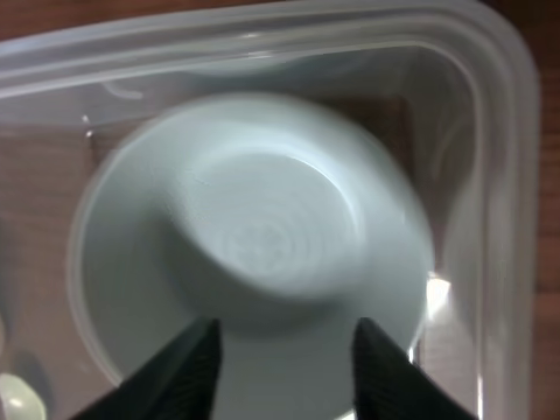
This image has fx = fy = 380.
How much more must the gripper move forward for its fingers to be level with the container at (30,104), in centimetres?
13.3
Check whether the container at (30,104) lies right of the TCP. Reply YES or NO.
NO
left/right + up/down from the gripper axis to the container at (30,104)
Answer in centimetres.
13.6 to the left, then 3.8 up
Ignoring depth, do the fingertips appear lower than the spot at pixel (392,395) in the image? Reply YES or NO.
NO
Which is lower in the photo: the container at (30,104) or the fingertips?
the fingertips
